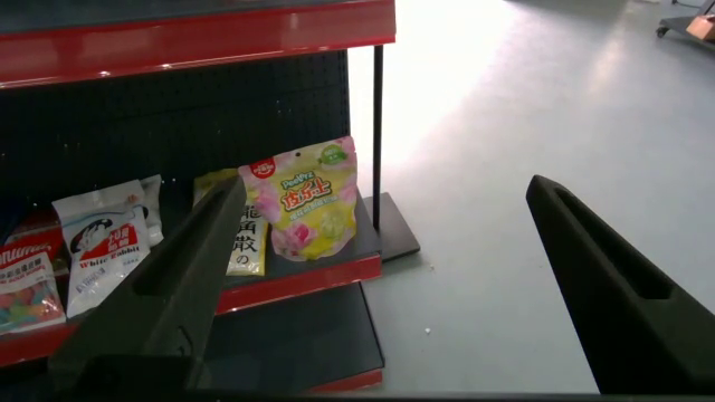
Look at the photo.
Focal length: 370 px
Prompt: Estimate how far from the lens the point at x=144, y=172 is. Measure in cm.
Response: 75.2 centimeters.

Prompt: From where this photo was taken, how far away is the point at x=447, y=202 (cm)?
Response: 152.4 centimeters.

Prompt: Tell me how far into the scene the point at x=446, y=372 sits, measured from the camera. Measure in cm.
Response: 111.5 centimeters.

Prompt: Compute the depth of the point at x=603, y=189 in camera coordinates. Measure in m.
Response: 1.625 meters.

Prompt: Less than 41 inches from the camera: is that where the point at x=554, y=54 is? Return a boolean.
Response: False

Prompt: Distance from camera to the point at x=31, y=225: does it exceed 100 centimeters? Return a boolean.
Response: False

